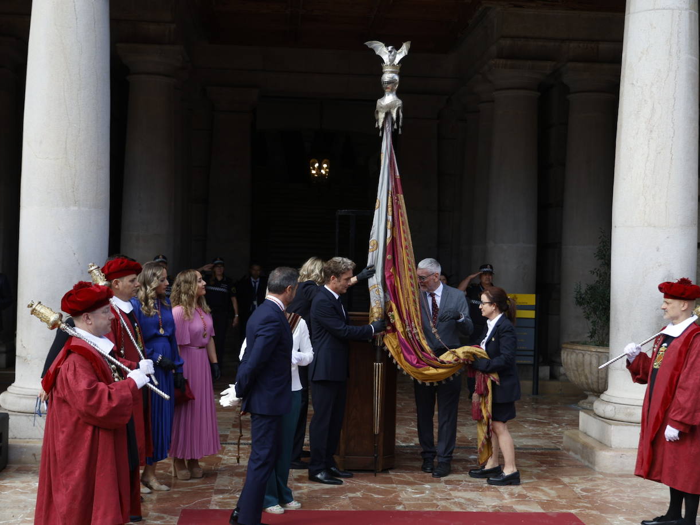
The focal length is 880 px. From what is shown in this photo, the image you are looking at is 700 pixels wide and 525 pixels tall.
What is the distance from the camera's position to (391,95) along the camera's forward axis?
24.4 ft

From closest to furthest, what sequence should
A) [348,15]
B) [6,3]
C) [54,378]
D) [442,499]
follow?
[54,378] < [442,499] < [6,3] < [348,15]

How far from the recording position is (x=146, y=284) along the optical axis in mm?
6595

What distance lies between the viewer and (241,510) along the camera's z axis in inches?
224

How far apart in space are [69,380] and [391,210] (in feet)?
12.0

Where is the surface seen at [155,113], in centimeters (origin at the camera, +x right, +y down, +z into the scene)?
(-296, -227, 1338)

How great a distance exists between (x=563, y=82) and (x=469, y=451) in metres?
8.36

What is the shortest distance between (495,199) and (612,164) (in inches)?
76.5

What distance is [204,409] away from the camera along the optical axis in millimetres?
7233

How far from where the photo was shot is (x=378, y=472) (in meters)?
7.72

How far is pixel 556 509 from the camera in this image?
6729 millimetres

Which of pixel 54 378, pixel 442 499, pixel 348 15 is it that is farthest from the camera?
pixel 348 15

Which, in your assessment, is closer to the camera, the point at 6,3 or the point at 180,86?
the point at 6,3

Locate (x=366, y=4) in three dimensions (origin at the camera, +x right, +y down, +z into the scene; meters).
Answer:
(0.27, -4.21, 14.33)

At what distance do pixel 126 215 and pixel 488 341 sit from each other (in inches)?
297

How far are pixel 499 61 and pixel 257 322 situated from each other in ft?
29.5

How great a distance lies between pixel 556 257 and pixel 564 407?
4.67m

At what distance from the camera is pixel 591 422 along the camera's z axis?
27.9 ft

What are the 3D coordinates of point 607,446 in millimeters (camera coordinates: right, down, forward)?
(2366, 1694, 8067)

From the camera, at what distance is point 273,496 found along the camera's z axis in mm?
6493

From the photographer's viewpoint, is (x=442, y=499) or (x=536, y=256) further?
(x=536, y=256)

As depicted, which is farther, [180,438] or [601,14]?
[601,14]

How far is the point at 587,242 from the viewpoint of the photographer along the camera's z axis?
13.8m
